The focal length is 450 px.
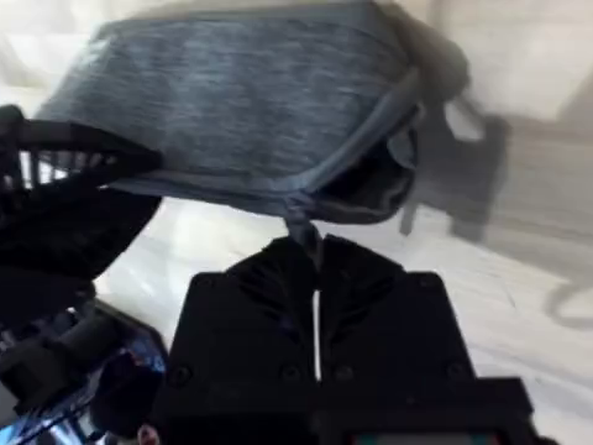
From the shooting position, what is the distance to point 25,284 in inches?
7.73

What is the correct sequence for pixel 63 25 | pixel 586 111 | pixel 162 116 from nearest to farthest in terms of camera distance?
pixel 586 111 < pixel 162 116 < pixel 63 25

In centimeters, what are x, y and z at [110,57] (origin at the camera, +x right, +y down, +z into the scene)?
(-9.5, -8.5, 23.4)

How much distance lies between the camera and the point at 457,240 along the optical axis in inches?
9.15

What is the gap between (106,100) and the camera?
223mm

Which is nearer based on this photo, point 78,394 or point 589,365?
point 589,365

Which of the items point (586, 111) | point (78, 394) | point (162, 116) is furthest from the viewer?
point (78, 394)

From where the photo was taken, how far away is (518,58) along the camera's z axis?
0.567ft

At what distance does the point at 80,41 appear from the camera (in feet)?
1.109

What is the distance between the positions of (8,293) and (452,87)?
0.685ft

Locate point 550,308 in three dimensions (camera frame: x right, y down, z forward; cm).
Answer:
(12.6, 4.3, 22.1)

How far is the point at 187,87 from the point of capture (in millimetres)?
207

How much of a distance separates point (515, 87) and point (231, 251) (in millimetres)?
245

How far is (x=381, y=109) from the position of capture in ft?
0.605

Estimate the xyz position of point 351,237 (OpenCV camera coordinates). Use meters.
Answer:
(0.033, 0.009, 0.273)

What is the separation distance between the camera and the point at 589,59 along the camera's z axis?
0.159m

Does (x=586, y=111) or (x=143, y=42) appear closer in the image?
(x=586, y=111)

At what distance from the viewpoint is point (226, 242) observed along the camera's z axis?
0.361 m

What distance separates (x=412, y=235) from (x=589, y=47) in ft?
0.400

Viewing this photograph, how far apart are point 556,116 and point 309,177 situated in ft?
0.333

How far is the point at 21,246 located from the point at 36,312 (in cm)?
3.1

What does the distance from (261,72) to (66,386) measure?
18.96 inches

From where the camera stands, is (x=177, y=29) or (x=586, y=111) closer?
(x=586, y=111)
